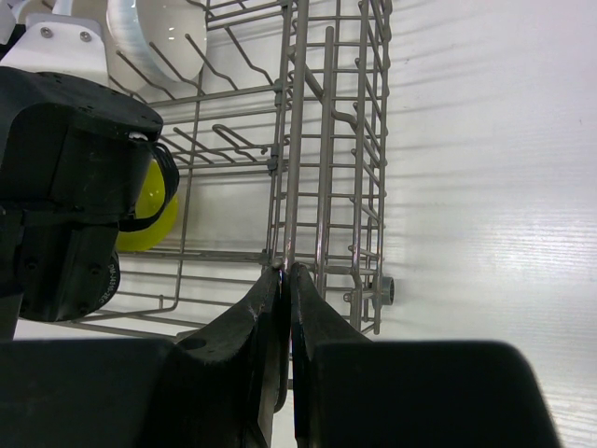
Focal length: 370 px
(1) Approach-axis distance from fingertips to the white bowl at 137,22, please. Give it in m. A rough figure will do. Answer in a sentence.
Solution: The forward offset of the white bowl at 137,22 from the gripper's fingertips along the gripper's pointing direction is 0.30m.
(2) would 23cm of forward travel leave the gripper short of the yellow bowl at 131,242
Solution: no
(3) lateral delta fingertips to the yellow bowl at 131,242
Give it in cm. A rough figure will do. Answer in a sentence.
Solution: In the left-right direction, the yellow bowl at 131,242 is displaced from the claw by 18cm to the left.
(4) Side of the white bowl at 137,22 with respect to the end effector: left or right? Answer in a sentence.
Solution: From the hand's current position, the white bowl at 137,22 is to the left.
